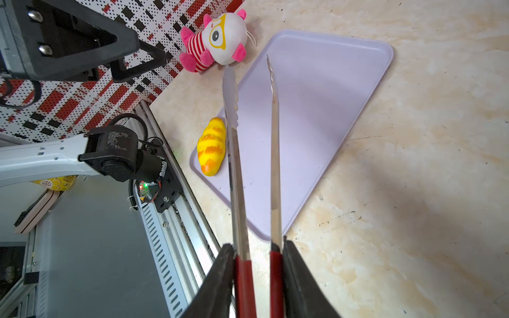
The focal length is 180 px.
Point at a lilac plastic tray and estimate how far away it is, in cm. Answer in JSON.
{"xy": [329, 70], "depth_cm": 34.7}
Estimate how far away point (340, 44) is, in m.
0.357
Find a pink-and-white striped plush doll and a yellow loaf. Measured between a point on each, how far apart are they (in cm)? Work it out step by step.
Pink-and-white striped plush doll: pixel (216, 44), depth ≈ 42.7 cm
Yellow loaf: pixel (211, 147), depth ≈ 35.6 cm
Difference across the image ≈ 23.4 cm
Depth difference = 42.7 - 35.6 = 7.1 cm
Straight-line distance = √(difference across the image² + depth difference²) = √(23.4² + 7.1²) = 24.5 cm
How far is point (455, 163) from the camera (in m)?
0.226
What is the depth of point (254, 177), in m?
0.331
